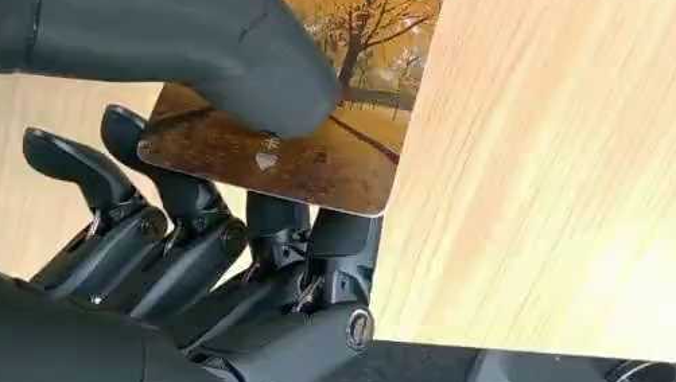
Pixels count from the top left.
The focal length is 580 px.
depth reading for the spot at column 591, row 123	32.7 cm
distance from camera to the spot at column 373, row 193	11.9 cm
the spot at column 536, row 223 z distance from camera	34.2 cm
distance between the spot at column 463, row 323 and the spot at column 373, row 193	25.5 cm
